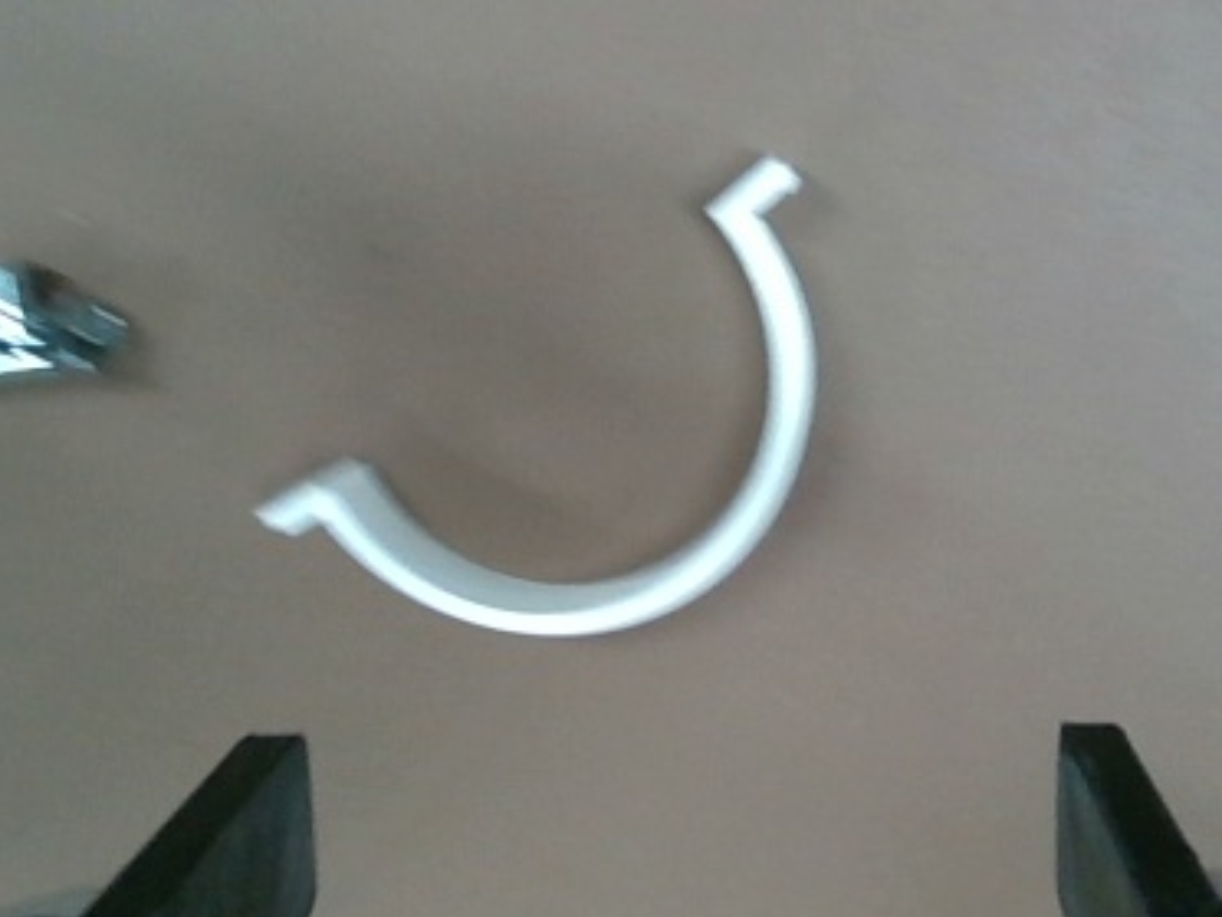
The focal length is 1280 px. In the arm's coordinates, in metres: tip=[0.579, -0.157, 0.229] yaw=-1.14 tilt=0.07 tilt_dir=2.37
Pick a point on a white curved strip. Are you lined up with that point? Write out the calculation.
White curved strip: at (711, 553)
Going straight down, the gripper lands at: (786, 400)
Gap right in the image ≈ -0.024 m
Gap up in the image ≈ -0.047 m
Image right, in the arm's axes = (cos(yaw), sin(yaw)) = (cos(-1.14), sin(-1.14)) = (0.418, -0.909)
Image up, in the arm's axes = (-sin(yaw), cos(yaw)) = (0.909, 0.418)
Move = gap right * image right + gap up * image up = -0.024 * (0.418, -0.909) + (-0.047) * (0.909, 0.418) = (-0.053, 0.002) m
Target = tip + move = (0.579, -0.157) + (-0.053, 0.002) = (0.526, -0.155) m
Length of the move = sqrt((-0.053)^2 + 0.002^2) = 0.053 m
Lined up (within 0.02 m)? 0.053 >= 0.02, so no
